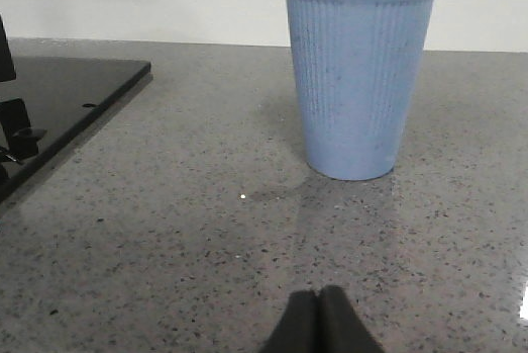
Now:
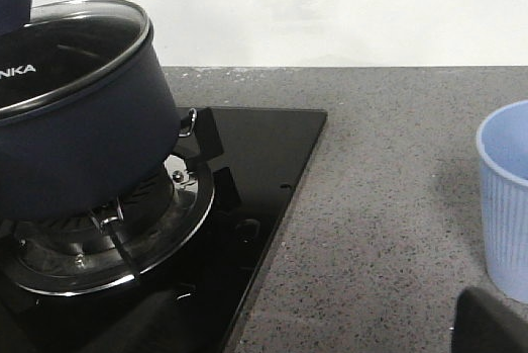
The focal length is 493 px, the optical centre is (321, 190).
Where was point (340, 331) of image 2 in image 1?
[133, 209]
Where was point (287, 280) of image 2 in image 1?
[73, 176]
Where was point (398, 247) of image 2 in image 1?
[214, 149]
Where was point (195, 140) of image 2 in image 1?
out of view
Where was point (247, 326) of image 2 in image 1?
[9, 212]
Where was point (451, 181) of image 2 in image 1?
[277, 109]
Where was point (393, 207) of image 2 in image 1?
[213, 125]
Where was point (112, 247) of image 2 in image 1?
out of view
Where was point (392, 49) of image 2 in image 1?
[226, 25]
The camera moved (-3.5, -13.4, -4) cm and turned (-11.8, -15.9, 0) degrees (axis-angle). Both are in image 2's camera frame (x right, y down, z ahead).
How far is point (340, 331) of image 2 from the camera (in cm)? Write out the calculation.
Same point in image 1: (133, 209)
Lens distortion: small
With the camera's turn undone = (133, 209) rotated by (11.8, 15.9, 0) degrees = (277, 108)
Disparity in y = 108 - 331 = -223 px
Pixels from centre = 108 - 190 = -82 px
Depth = (focal length * move down - pixels from centre * move ahead) / disparity = (493 * (-13.4) - (-82) * (-4)) / (-223) = (-6606.2 - 328) / (-223) = -6934.2 / (-223) = 31.1 cm
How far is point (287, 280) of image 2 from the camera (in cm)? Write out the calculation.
Same point in image 1: (73, 176)
Lens distortion: small
With the camera's turn undone = (73, 176) rotated by (11.8, 15.9, 0) degrees = (223, 78)
Disparity in y = 78 - 280 = -202 px
Pixels from centre = 78 - 190 = -112 px
Depth = (focal length * move down - pixels from centre * move ahead) / disparity = (493 * (-13.4) - (-112) * (-4)) / (-202) = (-6606.2 - 448) / (-202) = -7054.2 / (-202) = 34.9 cm
